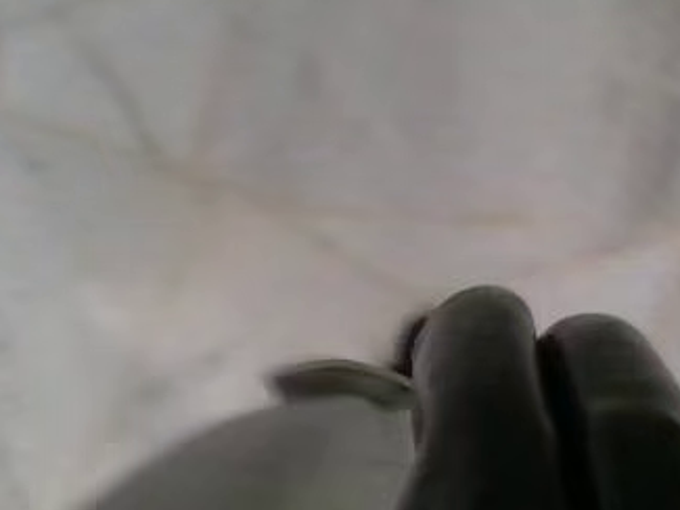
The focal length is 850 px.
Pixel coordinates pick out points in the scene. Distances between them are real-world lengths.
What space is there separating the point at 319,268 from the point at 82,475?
10.30 inches

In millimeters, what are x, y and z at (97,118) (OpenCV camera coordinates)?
(-193, -108, 714)

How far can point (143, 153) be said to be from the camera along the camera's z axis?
68.9 centimetres

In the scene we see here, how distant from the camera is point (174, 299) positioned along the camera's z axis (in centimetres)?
67.2

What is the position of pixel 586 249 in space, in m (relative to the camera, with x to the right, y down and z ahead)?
(0.177, -0.004, 0.593)

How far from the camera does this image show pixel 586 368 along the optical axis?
0.247 feet

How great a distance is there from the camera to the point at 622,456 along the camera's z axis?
0.062 m

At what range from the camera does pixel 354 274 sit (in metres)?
0.635

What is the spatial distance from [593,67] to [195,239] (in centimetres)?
32.2

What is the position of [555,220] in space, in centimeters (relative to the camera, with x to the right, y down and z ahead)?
(15.5, -2.4, 59.9)

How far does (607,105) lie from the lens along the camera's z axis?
1.940 feet

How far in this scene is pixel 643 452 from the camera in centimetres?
6.2

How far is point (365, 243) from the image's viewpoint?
24.93 inches

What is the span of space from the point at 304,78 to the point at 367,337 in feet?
0.652

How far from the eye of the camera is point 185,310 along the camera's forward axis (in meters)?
0.669

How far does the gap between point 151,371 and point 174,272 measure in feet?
0.263

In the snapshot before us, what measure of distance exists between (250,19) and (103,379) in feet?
0.996
